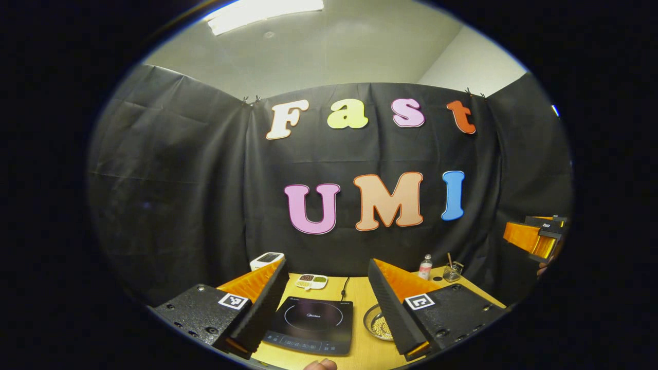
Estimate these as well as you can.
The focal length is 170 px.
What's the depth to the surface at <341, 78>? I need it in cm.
around 126.3 centimetres
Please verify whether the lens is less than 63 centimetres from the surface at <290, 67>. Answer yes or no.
no
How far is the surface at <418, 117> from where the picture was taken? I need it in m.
around 0.757 metres
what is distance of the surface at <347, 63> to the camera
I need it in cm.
around 118.9 centimetres
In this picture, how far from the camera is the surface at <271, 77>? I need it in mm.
around 1252 millimetres
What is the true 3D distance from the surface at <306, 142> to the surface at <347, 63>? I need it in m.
around 1.187 metres
